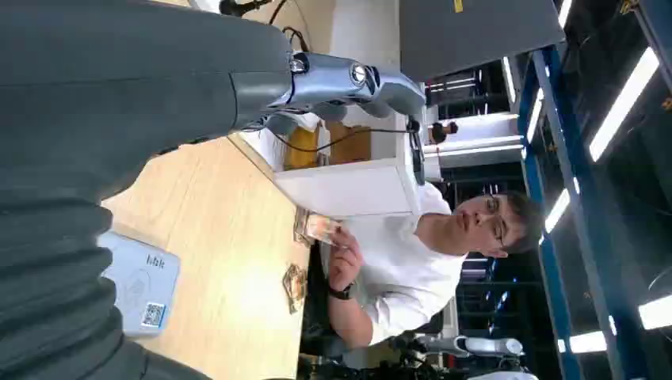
Tell me: point (391, 270) or point (337, 229), which is nearer the camera?
Answer: point (337, 229)
What's the depth to point (383, 323) in inches? Leave out the unit.
Answer: 34.9
Please tell me the depth of point (313, 347) as seen from the camera. Measure in inches. Leave out the unit.
Answer: 38.2
Estimate the depth separation of point (442, 355) relative to point (357, 157). Measure in inches. Leave out the unit.
Answer: 48.0
How far would I have to move to get from point (442, 355) to point (337, 229) in a straight line in inches? Leave out the unit.
Answer: 64.2
